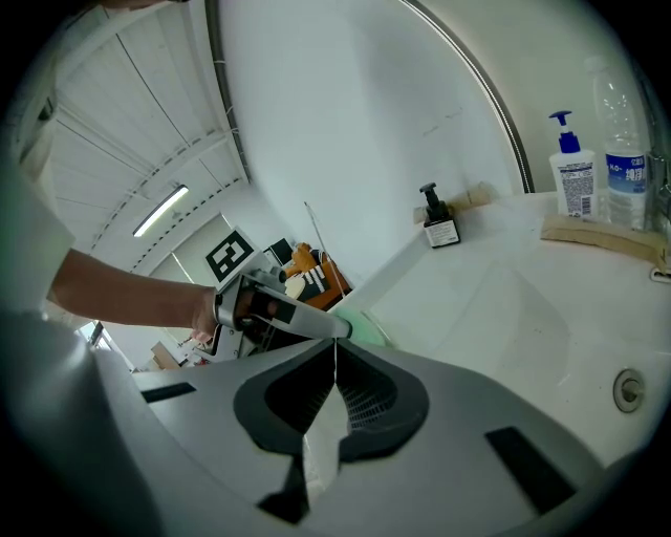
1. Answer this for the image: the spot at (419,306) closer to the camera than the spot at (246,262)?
Nope.
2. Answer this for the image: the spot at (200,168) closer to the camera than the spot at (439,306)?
Nope.
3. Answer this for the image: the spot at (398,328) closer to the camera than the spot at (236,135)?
Yep.
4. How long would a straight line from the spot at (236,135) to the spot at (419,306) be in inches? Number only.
112.0
